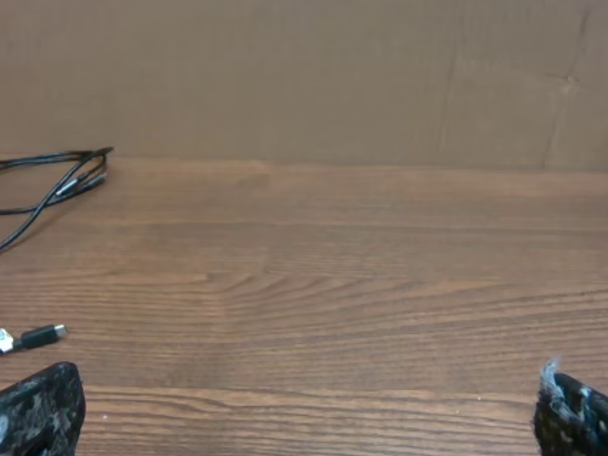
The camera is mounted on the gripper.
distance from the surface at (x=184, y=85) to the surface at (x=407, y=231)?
33.2 centimetres.
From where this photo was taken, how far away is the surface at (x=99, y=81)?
58.6 centimetres.
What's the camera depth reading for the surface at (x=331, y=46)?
55.2 centimetres.
